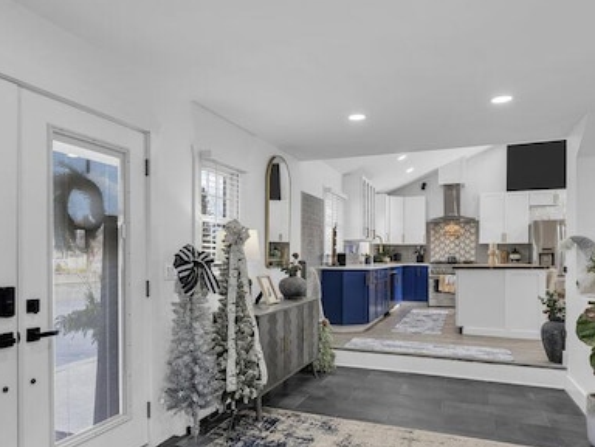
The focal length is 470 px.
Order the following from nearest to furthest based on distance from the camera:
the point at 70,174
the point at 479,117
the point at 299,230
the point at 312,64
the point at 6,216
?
the point at 6,216 → the point at 70,174 → the point at 312,64 → the point at 479,117 → the point at 299,230

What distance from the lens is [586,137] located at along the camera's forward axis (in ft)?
14.3

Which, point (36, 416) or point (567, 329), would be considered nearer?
point (36, 416)

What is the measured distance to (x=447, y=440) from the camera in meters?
3.37

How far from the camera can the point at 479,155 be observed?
10.6m

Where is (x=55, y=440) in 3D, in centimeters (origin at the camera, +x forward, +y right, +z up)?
(234, -129, -115)

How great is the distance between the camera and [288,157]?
5738 mm

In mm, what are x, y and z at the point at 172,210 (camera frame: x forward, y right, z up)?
(3356, -905, 90)

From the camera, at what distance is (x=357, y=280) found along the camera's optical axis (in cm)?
765

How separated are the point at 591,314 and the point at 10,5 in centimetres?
393

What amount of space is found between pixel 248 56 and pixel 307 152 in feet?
9.11

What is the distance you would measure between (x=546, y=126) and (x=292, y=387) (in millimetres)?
3478

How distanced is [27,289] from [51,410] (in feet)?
2.18

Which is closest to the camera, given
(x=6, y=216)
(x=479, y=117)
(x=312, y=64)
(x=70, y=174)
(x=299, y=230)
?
(x=6, y=216)

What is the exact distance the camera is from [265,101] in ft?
12.5

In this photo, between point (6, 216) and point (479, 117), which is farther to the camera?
point (479, 117)

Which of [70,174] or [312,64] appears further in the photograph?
[312,64]

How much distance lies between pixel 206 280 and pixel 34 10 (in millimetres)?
1850

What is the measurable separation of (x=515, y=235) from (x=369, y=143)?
5.94m

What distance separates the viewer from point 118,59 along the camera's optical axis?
2930mm

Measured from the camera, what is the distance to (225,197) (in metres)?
4.25

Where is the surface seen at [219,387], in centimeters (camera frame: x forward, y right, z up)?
(324, -56, -116)

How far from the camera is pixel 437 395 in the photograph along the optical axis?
4504 millimetres
